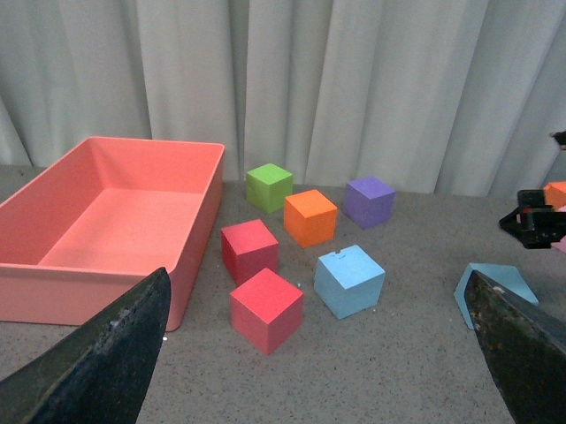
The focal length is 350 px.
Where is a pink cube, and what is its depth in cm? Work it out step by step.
Location: (266, 305)
Edges: (242, 284), (291, 333)
Size in the image = sqrt((291 - 242)**2 + (333 - 284)**2) = 69 px
True size ~ 8.1 cm
Depth = focal length * true size / size in the image = 350 * 8.1 / 69 = 41.1 cm
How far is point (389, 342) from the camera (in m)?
0.415
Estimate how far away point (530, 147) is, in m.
0.683
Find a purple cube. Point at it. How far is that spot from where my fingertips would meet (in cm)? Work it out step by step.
Where the fingertips would meet: at (313, 291), depth ~ 10.2 cm
Purple cube: at (368, 198), depth ~ 57.4 cm
Ahead = object depth - fingertip depth = 57.4 - 10.2 = 47.2 cm
Right of the fingertips ~ 13.1 cm
Down from the fingertips ~ -5.2 cm
Distance = sqrt(ahead**2 + right**2 + down**2) = sqrt(47.2**2 + 13.1**2 + (-5.2)**2) = 49.3 cm
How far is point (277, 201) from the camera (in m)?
0.628
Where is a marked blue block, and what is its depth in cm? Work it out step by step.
Location: (348, 277)
Edges: (318, 293), (380, 267)
Size in the image = sqrt((380 - 318)**2 + (293 - 267)**2) = 67 px
True size ~ 8.7 cm
Depth = focal length * true size / size in the image = 350 * 8.7 / 67 = 45.4 cm
